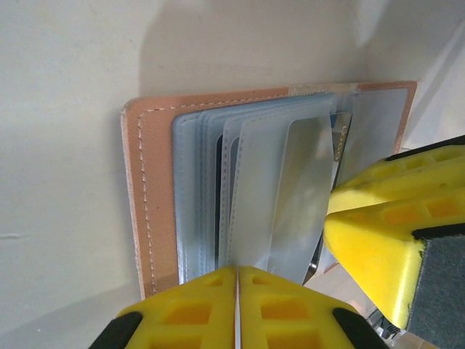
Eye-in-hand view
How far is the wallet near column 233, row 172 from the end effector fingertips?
3.7 centimeters.
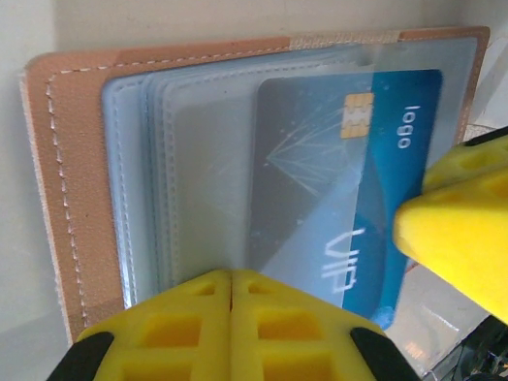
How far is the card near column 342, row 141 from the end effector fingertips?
4.7 centimeters.
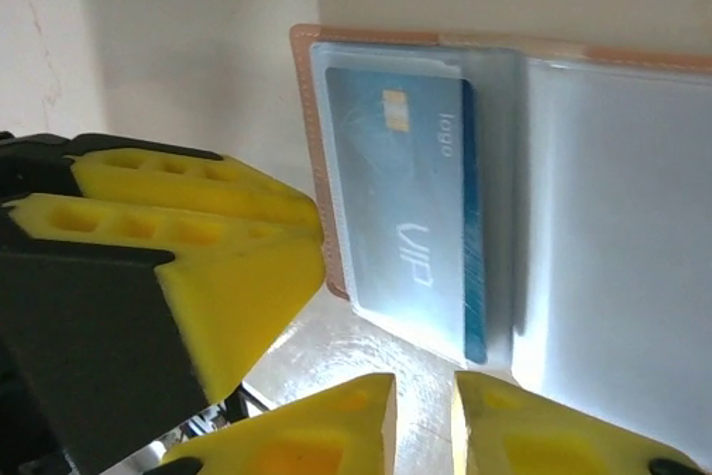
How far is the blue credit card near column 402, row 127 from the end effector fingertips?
7.7 centimeters.
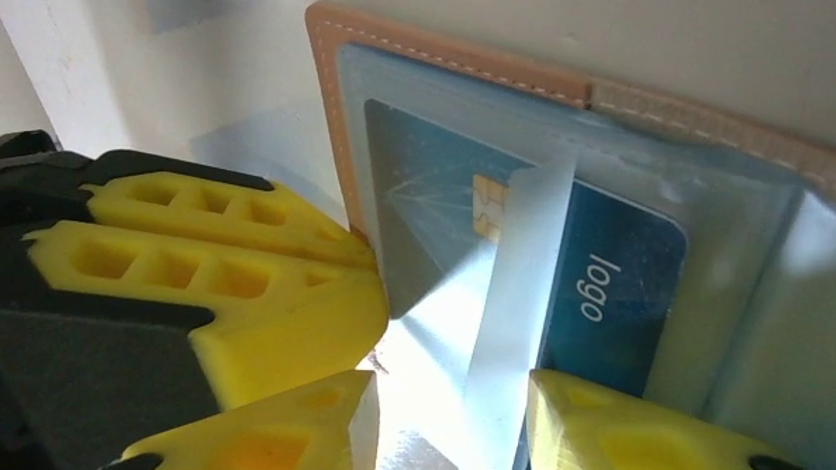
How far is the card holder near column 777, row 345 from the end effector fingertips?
5.1 centimeters.
